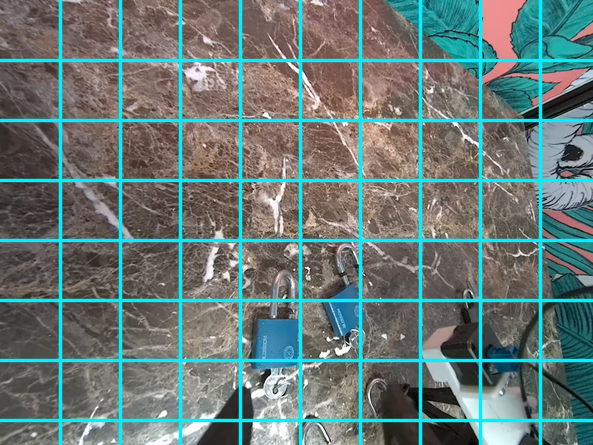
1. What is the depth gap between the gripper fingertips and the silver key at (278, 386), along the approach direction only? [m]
0.090 m along the approach axis.
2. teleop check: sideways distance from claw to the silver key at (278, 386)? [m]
0.025 m left.
